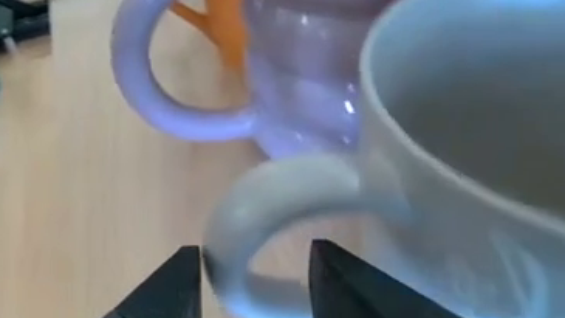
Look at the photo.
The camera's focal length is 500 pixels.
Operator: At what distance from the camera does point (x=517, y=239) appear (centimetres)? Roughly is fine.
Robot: 8
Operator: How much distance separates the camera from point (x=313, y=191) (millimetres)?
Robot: 99
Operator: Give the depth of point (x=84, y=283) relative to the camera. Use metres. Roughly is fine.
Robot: 0.35
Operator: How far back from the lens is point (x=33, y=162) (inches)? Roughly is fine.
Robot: 18
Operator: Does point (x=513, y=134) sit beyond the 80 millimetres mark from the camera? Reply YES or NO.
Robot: YES
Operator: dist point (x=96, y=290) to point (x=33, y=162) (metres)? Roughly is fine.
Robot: 0.18
